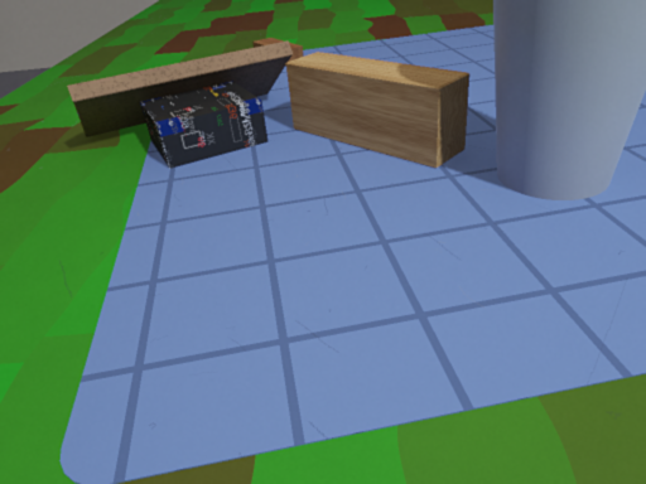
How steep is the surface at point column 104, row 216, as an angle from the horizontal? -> 0 degrees
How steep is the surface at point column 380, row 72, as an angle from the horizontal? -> 2 degrees
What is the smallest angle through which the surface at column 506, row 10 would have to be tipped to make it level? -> 84 degrees
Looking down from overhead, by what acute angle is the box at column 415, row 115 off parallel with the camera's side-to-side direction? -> 44 degrees
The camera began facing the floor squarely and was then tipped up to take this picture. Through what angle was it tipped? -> 57 degrees
